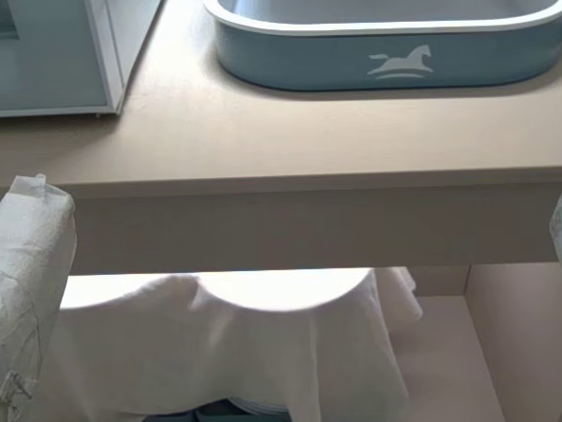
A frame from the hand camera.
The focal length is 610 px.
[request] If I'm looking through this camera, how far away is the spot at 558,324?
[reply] Approximately 668 mm.
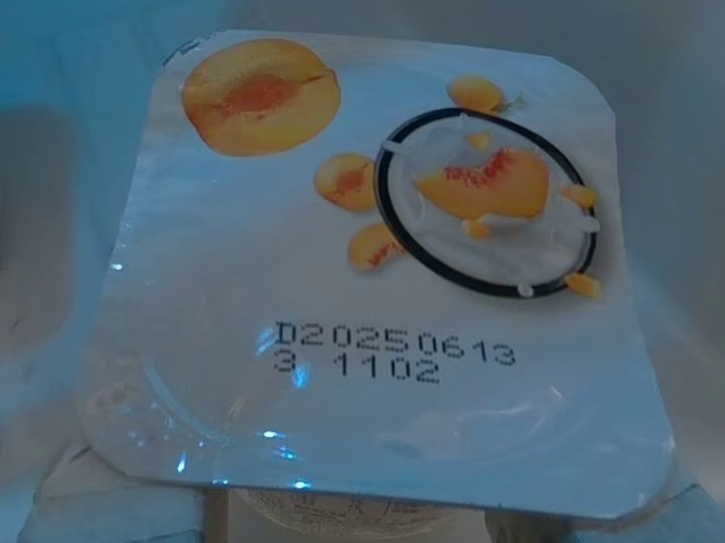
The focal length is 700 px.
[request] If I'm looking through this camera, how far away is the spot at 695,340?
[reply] Approximately 146 mm.
